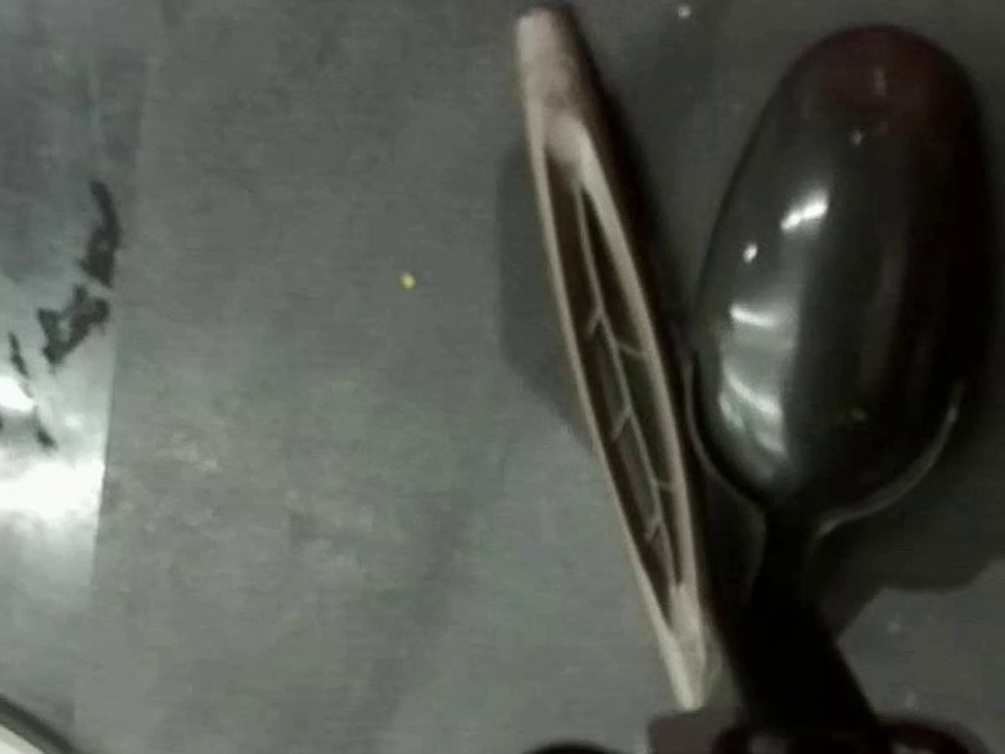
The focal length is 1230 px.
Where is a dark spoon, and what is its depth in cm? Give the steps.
Position in the image: (845, 253)
Edges: (694, 349), (959, 402)
Apparent span = √((959 - 694)² + (402 - 349)²) = 270 px
Real span ≈ 3.3 cm
Distance from the camera = focal length · real span / apparent span = 1230 · 3.3 / 270 = 15.0 cm
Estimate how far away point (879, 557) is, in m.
0.175
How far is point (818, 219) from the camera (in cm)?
14.0
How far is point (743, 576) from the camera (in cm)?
16.8
